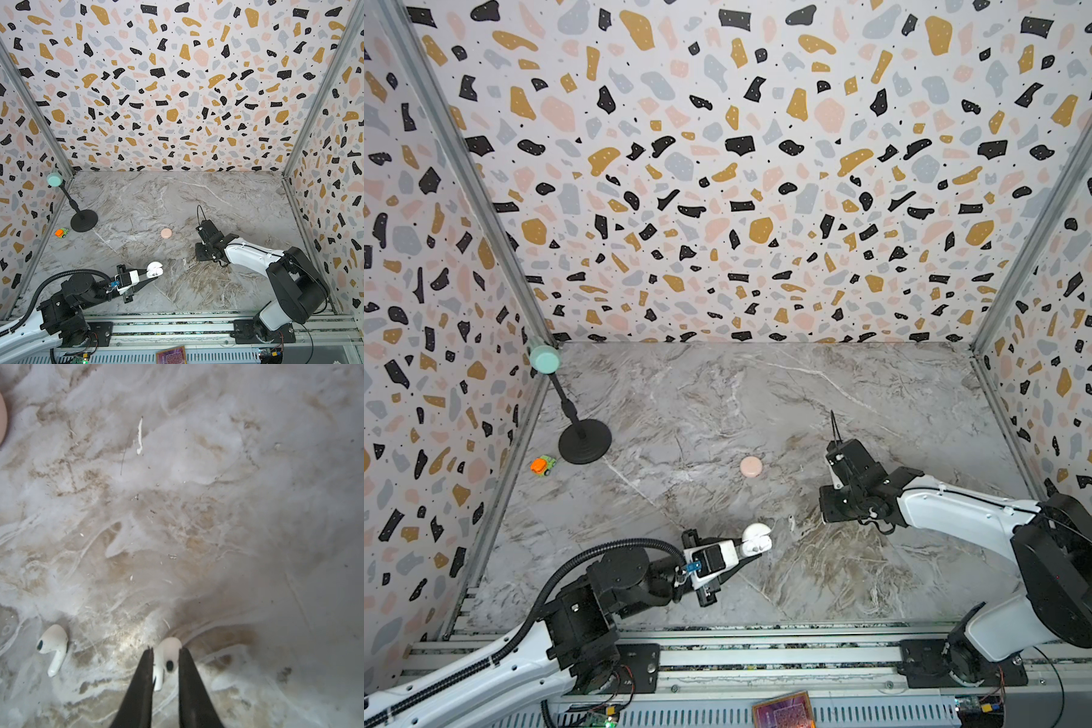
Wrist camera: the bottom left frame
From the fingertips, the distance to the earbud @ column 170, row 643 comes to 0.022 metres.
